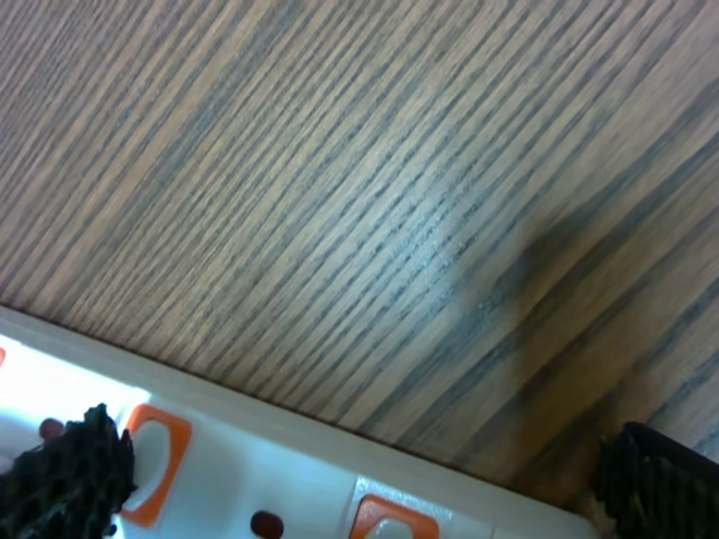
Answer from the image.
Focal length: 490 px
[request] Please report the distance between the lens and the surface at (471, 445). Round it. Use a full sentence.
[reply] From the viewpoint of this photo, the surface at (471, 445) is 4 inches away.
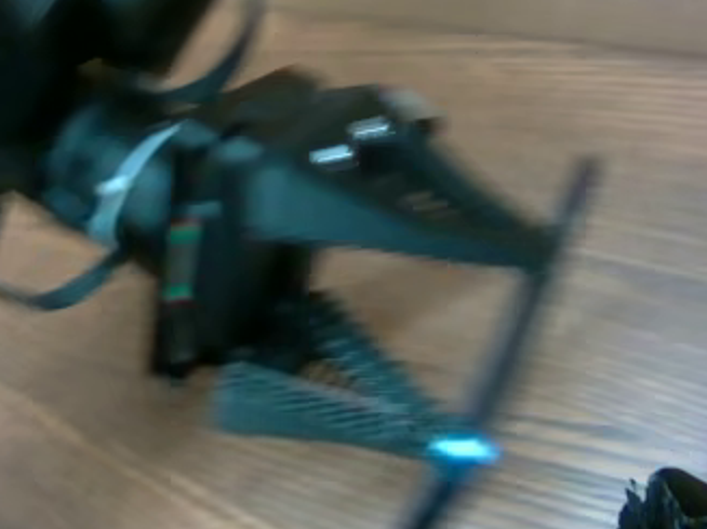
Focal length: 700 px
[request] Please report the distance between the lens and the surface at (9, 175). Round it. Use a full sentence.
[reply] From the viewpoint of this photo, the surface at (9, 175) is 9 inches away.
